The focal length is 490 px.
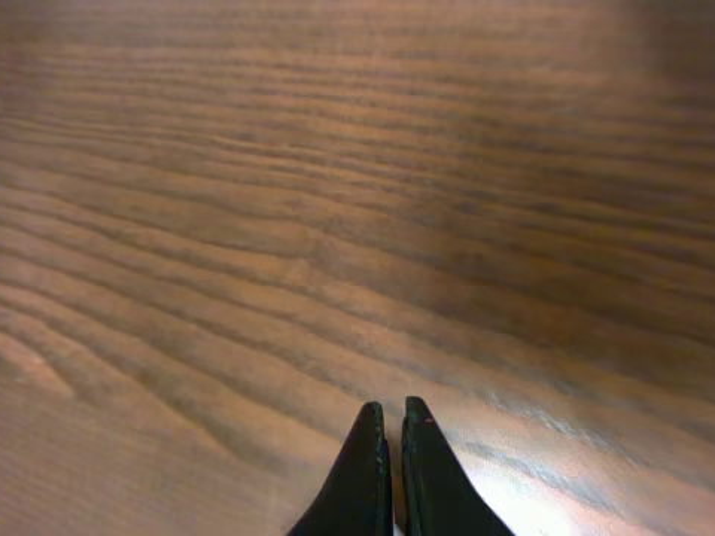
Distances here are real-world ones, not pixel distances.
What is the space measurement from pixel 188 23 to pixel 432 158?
0.374ft

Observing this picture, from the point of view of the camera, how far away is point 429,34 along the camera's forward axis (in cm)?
15.2

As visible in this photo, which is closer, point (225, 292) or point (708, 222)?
point (708, 222)

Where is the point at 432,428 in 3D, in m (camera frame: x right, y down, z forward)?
(0.013, 0.027, 0.080)

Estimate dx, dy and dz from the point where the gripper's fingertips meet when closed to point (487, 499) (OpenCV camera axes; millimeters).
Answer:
(33, 32, 41)

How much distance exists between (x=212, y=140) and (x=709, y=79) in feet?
0.517

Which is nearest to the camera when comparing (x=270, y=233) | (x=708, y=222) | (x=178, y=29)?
(x=708, y=222)

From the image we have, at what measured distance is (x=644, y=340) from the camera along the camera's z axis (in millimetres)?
124

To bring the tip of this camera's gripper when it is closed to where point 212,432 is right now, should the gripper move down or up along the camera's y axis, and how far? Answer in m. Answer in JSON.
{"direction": "down", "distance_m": 0.023}

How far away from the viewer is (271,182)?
0.170m

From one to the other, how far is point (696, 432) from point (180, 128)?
0.632ft

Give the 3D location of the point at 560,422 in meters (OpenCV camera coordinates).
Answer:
(0.056, 0.043, 0.131)

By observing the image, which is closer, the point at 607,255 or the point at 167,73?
the point at 607,255

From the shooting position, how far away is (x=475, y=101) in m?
0.145

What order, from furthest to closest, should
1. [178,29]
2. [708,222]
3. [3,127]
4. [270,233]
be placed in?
[3,127]
[178,29]
[270,233]
[708,222]

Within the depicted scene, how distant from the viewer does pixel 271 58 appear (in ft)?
0.567

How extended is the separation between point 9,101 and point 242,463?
0.191m

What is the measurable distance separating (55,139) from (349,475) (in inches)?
8.20

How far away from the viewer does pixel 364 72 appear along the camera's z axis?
159 millimetres

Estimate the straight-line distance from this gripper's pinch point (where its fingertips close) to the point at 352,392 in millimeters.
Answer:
59

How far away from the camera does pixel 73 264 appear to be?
20.1cm

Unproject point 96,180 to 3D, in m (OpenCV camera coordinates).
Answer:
(-0.105, -0.035, 0.200)

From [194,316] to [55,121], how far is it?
11.1cm

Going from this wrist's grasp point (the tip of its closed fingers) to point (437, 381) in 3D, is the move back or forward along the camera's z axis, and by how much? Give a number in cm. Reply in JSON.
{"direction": "forward", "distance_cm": 4.9}

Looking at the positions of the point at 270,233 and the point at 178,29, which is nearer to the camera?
the point at 270,233

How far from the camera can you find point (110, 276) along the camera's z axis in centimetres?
19.4

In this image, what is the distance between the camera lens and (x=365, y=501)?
0.200 feet
